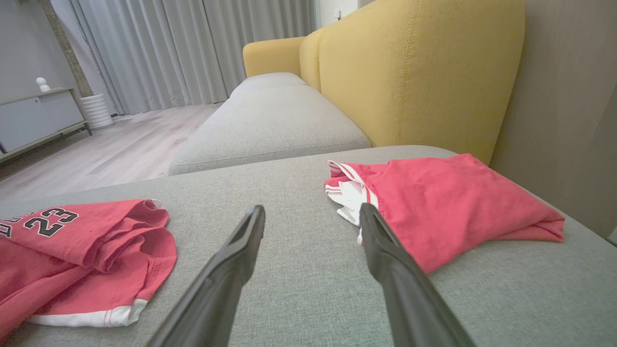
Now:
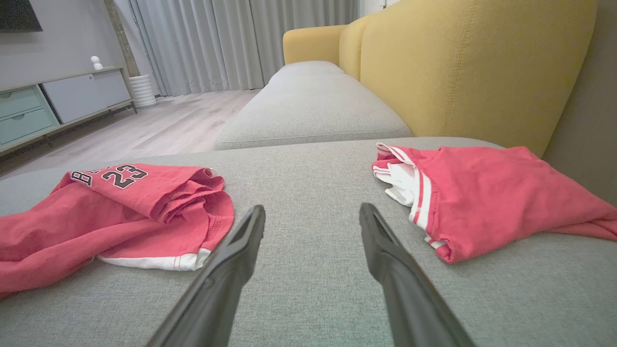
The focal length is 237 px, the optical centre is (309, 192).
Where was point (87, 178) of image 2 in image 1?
[6, 229]
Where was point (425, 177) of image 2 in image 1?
[372, 195]
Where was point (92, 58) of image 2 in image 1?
[38, 79]
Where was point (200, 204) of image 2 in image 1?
[138, 245]
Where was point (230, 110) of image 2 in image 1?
[193, 126]
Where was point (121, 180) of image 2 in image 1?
[47, 227]
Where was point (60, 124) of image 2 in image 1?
[4, 153]
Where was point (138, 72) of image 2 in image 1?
[90, 92]
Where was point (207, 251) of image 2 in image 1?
[143, 302]
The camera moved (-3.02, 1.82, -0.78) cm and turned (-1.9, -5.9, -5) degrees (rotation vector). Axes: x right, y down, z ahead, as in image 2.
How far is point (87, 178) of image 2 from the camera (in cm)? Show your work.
Match in image 1: (6, 229)
Lens distortion: too large to triangulate
Depth ≈ 23.1 cm
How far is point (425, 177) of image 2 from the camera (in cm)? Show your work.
Match in image 1: (372, 195)
Lens distortion: small
Corrected for the turn = (372, 195) rotated by (1.9, 5.9, 5) degrees = (399, 194)
Shift in x = 399 − 425 = -26 px
Pixels from centre = 399 − 309 = 90 px
Depth = (focal length × move right − pixels from centre × move ahead) ÷ shift = (237 × (-3.02) − 90 × (-0.78)) ÷ (-26) = (-715.74 − (-70.2)) ÷ (-26) = -645.54 ÷ (-26) = 24.8 cm
